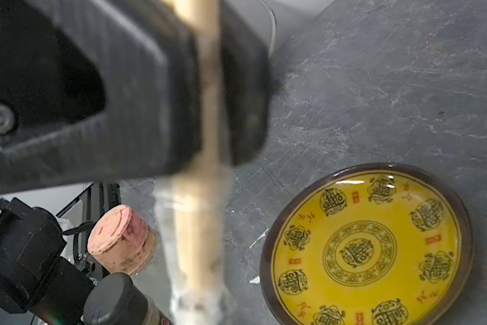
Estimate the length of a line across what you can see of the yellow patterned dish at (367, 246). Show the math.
Physical size ≈ 14.6 cm
Edge pixels: (261, 267), (472, 245)
Size in the image = √((472 - 261)² + (267 - 245)²) = 212 px
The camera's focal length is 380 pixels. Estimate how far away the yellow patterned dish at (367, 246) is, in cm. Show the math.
Distance = focal length · physical size / size in the image = 380 · 14.6 / 212 = 26.2 cm
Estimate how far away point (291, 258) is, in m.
0.318
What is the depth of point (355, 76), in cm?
44.8
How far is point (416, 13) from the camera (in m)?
0.459
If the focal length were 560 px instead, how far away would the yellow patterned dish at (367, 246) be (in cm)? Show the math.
Distance = focal length · physical size / size in the image = 560 · 14.6 / 212 = 38.6 cm
